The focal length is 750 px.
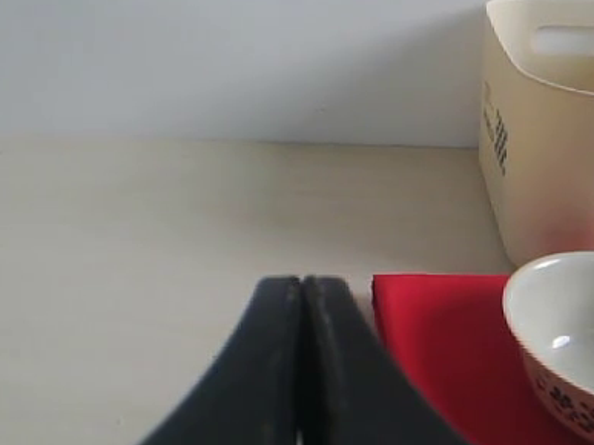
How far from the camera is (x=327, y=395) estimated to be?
8.5 cm

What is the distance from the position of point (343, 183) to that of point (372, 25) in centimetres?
13.0

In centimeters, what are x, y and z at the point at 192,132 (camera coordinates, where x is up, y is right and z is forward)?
(7.9, -9.2, 66.2)

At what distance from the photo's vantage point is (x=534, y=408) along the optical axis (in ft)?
1.264

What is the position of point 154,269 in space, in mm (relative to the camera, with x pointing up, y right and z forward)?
(-30, -94, 507)

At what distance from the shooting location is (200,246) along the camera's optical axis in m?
0.530

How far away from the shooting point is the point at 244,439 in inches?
2.97

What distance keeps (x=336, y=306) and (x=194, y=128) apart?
1.865 ft

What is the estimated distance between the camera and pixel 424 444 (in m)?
0.076

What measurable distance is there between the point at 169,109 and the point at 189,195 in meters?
0.102

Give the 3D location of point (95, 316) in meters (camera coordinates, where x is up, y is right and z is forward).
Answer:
(-0.056, -0.120, 0.466)

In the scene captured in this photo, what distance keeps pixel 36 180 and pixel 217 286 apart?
210mm

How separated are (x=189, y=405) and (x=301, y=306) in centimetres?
2.8

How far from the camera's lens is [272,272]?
505 mm

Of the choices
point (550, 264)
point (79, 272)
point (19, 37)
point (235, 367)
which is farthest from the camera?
point (19, 37)

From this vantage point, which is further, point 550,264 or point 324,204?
point 324,204

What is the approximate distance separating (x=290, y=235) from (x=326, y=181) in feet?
0.276

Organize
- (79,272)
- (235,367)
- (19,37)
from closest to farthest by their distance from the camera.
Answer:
(235,367), (79,272), (19,37)

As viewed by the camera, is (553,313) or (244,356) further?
(553,313)

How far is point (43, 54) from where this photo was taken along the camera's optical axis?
62.6 centimetres

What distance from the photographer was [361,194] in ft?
1.947

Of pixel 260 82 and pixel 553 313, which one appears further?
pixel 260 82

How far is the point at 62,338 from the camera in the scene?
0.449 meters
